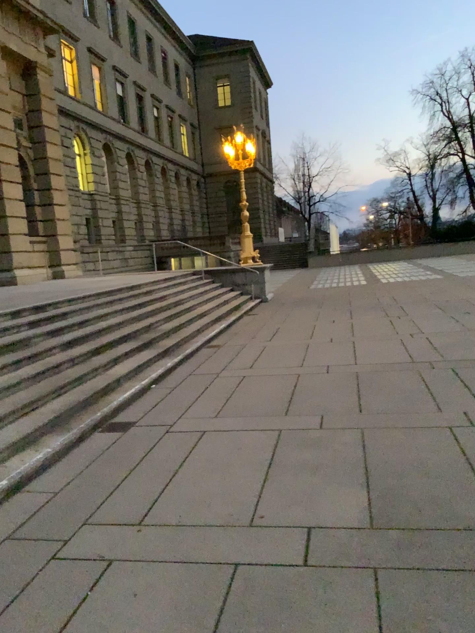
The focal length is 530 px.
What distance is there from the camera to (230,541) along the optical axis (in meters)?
3.12

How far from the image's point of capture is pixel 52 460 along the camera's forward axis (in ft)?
14.9

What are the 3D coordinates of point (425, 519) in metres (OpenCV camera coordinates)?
(1.13, 1.26, 3.15)

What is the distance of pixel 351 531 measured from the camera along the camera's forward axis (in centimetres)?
310

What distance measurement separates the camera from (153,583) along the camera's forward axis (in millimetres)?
2787

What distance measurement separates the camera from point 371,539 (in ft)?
9.85

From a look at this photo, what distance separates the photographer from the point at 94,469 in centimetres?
433

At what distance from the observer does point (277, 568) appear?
9.23 feet

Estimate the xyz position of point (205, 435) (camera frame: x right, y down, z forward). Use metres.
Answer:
(-0.29, 1.17, 4.90)

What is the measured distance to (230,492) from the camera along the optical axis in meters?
3.74

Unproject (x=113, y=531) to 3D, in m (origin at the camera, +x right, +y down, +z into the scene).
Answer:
(-0.78, 1.41, 3.34)

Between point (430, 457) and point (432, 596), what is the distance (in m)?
1.60

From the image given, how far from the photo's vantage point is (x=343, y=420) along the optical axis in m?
4.92

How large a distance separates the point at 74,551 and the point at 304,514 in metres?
1.42
